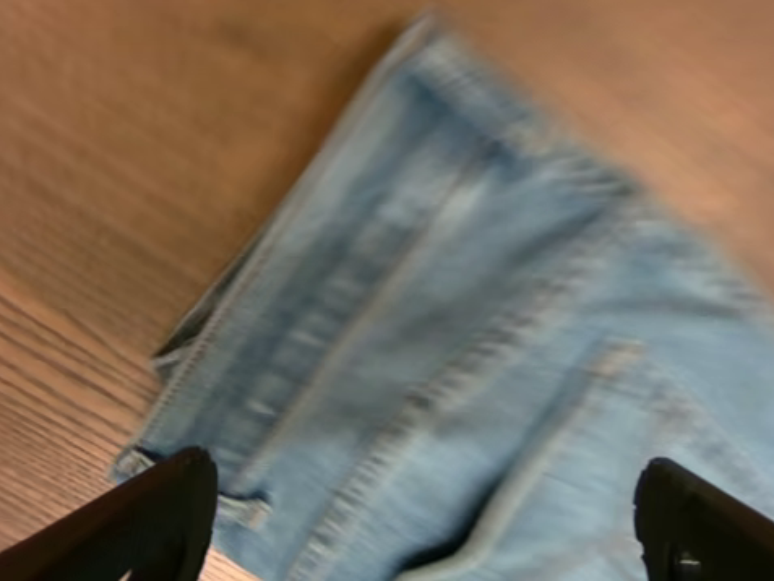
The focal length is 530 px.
Input: Turn the image a quarter turn counterclockwise. Which of the pocket at x=552, y=529 or the denim at x=473, y=336 would then be further right?
Output: The pocket.
Input: If the camera image were mistakenly flipped horizontally, would the pocket at x=552, y=529 appear to the right or left of the gripper?
Output: Left.
Input: Sorting by position in the frame with the lowest in the image listed first, which of the pocket at x=552, y=529 or the denim at x=473, y=336 comes first?
Output: The pocket.
